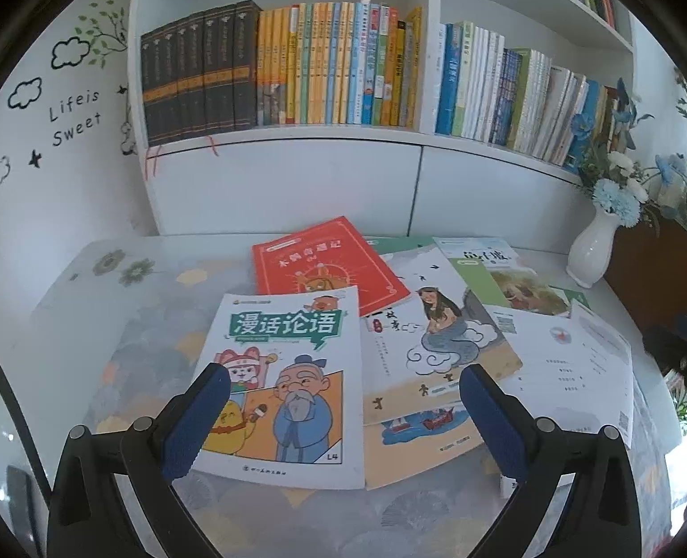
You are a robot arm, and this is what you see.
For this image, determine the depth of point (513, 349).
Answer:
Estimated at 23.0 cm.
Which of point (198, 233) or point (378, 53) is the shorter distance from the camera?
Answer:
Closer: point (378, 53)
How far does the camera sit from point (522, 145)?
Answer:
Approximately 40.3 cm.
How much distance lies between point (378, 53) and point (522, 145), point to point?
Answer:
Estimated: 31.6 cm.
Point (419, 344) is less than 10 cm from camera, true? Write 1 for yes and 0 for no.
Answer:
0
